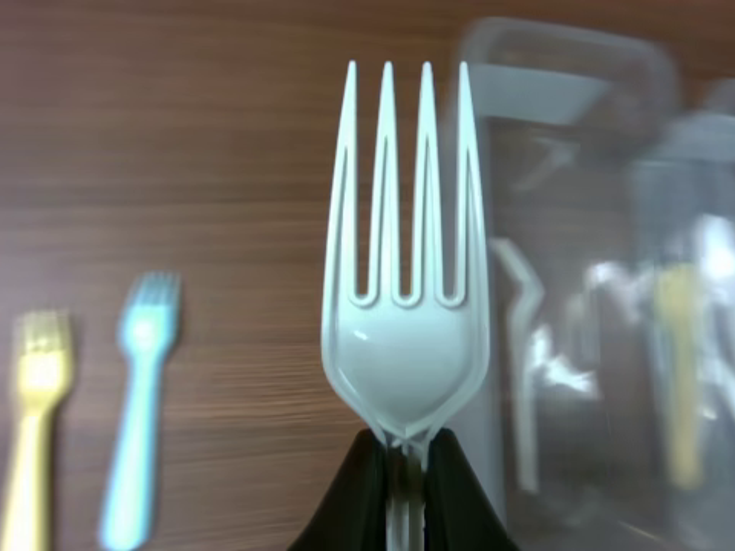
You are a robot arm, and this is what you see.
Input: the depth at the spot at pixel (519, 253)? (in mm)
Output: 355 mm.
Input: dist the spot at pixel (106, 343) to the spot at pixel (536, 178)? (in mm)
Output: 312 mm.
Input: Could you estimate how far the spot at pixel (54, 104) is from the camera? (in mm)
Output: 335 mm.
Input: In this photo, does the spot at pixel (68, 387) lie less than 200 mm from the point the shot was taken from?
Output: No.
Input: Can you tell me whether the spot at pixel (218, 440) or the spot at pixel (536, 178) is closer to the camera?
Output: The spot at pixel (218, 440).
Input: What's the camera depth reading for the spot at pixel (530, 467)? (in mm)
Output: 323 mm.
